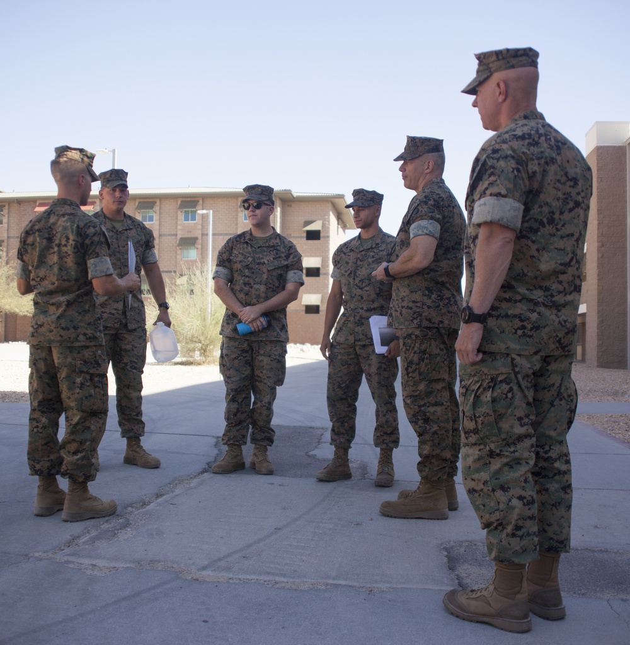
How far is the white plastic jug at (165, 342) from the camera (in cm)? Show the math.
Endpoints: (158, 321), (167, 362)
Real size: about 33.3 cm
Apparent size = sqrt((167 - 158)^2 + (362 - 321)^2) = 42 px
Focal length: about 630 px
Depth = focal length * real size / apparent size = 630 * 33.3 / 42 = 499.5 cm
